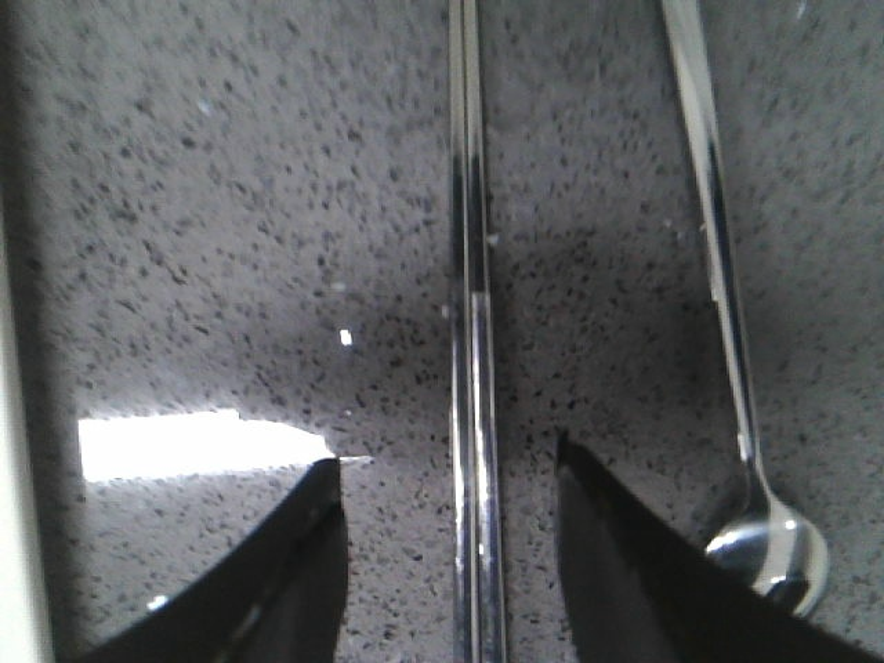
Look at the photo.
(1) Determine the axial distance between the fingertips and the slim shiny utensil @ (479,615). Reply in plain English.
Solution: Something like 4.5 centimetres.
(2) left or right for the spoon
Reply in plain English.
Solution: Looks like right.
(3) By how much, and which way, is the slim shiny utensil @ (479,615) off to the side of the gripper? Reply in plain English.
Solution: Just about 0.8 centimetres right.
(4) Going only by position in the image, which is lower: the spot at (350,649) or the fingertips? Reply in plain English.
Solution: The spot at (350,649) is lower in the image.
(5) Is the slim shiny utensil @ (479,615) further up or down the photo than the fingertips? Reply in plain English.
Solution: The slim shiny utensil @ (479,615) is further down in the photo.
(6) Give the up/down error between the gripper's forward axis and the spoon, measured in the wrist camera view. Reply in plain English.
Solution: Go 5.0 centimetres down.
